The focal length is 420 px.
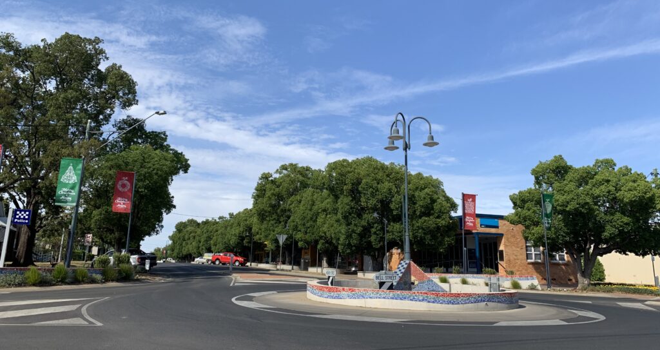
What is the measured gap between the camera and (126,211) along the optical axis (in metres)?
24.8

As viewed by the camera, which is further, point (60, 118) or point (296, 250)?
point (296, 250)

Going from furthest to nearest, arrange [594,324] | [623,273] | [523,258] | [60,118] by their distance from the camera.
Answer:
1. [623,273]
2. [523,258]
3. [60,118]
4. [594,324]

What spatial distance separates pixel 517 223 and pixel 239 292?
22330mm

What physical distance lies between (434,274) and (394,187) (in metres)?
10.2

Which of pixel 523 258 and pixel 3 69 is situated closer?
pixel 3 69

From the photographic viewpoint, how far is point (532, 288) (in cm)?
3002

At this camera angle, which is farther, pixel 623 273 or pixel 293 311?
pixel 623 273

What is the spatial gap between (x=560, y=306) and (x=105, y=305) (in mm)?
16792

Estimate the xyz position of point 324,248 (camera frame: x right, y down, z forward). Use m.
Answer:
(-0.63, 8.49, 49.06)

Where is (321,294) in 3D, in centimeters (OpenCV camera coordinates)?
(-30, 443, 1568)

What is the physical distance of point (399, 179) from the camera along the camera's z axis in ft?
131

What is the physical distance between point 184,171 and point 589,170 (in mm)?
34634

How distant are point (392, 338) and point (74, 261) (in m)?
76.3

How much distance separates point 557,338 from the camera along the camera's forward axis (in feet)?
29.8

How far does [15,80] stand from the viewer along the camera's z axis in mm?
30859

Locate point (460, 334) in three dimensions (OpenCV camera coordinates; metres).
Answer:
(2.82, 3.46, 9.18)

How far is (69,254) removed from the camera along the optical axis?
73.2ft

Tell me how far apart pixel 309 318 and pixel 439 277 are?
19.6 metres

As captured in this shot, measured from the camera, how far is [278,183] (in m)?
59.7

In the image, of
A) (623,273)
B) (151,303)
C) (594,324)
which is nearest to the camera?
(594,324)

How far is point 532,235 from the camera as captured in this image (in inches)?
1193

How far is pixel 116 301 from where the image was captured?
14.1 m
